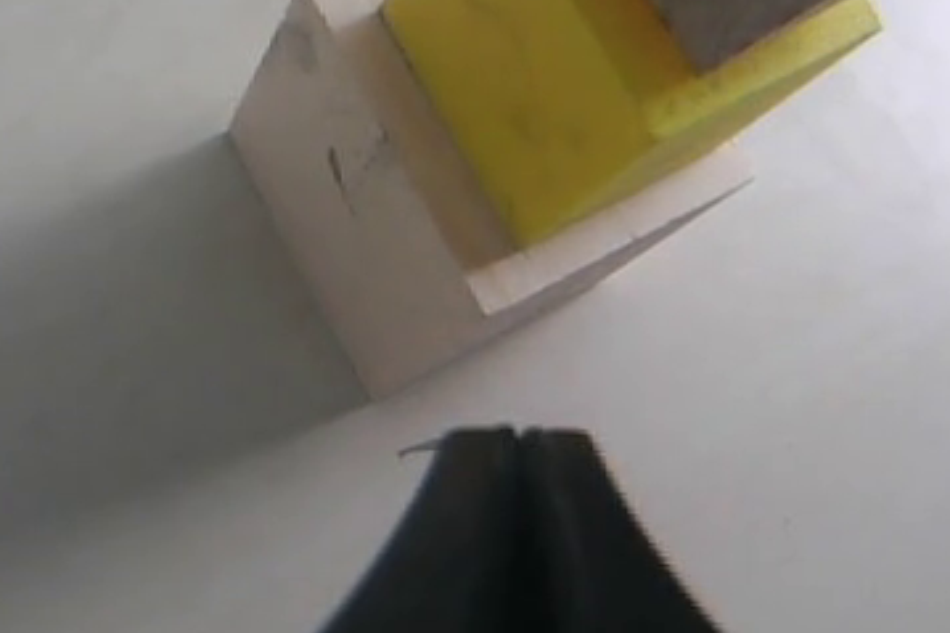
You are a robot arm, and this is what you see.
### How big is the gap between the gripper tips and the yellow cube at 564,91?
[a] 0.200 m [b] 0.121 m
b

